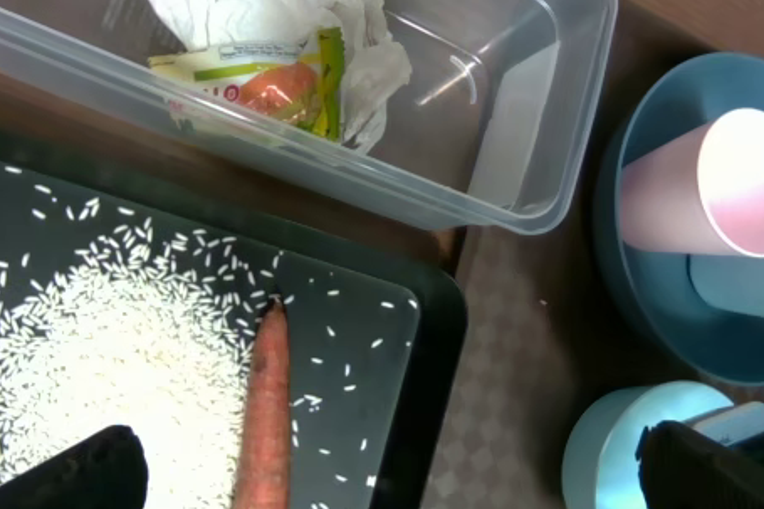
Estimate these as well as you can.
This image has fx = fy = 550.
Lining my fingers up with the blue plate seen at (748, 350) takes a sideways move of 9 inches to the right.
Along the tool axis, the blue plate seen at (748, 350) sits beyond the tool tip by 8 inches.
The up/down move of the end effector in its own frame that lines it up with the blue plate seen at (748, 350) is 5 inches down.
